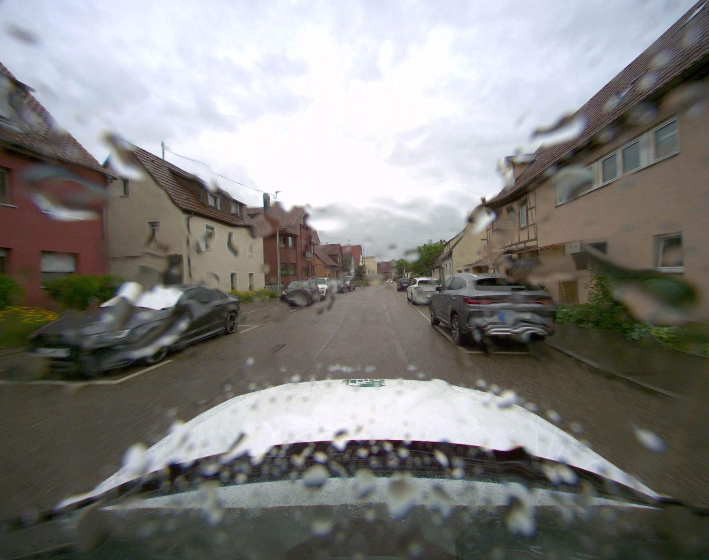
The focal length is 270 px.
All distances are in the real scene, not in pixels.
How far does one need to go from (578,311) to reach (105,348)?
10.9 metres

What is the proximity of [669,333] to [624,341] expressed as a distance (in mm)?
732

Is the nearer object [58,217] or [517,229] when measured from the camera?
[58,217]

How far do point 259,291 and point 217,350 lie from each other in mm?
14965

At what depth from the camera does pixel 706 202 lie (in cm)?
567

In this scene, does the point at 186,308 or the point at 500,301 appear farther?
the point at 186,308

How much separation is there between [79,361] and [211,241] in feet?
57.2

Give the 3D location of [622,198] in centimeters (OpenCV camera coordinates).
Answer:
(765, -228, 770)

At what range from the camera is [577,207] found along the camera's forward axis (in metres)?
9.60

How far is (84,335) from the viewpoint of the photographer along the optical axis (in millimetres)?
4154

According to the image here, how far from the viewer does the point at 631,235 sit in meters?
7.48

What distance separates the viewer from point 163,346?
198 inches

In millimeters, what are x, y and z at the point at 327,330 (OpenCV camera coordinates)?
(-962, 1572, 8031)

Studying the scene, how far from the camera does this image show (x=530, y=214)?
12987 millimetres

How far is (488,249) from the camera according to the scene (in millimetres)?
18930

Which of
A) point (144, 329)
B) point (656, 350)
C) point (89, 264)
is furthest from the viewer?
point (89, 264)

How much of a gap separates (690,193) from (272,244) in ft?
95.3

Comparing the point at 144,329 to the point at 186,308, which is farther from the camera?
the point at 186,308

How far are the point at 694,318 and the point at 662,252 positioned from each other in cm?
191

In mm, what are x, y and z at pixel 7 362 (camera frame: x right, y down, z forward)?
(-6162, 1455, 4641)

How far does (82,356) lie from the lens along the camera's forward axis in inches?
166

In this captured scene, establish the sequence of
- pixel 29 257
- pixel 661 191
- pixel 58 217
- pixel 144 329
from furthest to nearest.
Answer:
pixel 58 217
pixel 29 257
pixel 661 191
pixel 144 329

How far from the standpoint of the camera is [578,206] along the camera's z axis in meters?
9.58
